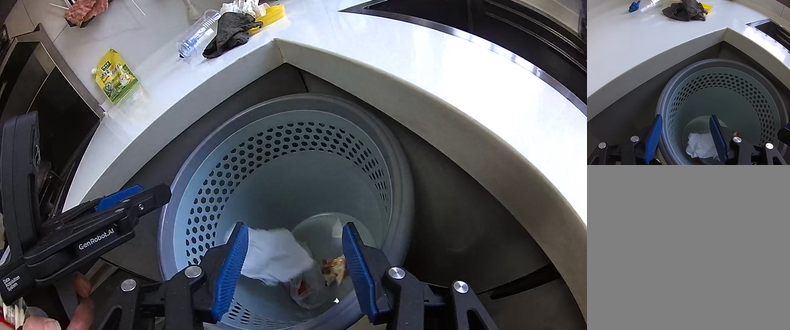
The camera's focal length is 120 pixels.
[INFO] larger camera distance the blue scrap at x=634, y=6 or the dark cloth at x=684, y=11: the blue scrap
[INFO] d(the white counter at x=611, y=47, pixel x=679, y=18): 0.153 m
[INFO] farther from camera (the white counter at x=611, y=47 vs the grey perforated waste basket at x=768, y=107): the grey perforated waste basket
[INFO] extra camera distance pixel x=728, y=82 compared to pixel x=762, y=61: 0.083 m
